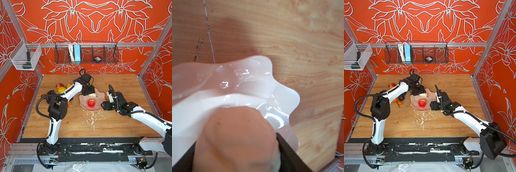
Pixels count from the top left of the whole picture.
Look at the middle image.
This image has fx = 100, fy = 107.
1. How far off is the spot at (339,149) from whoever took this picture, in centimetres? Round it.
About 61 cm.
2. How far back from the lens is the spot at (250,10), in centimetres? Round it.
I'd say 17 cm.
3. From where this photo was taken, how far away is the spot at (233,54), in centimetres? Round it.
The spot at (233,54) sits about 17 cm away.
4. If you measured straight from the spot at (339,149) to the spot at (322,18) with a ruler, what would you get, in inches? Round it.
approx 24 in
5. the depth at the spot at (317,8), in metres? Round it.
The camera is 0.28 m from the spot at (317,8).
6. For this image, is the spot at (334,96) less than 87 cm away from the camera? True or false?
True.
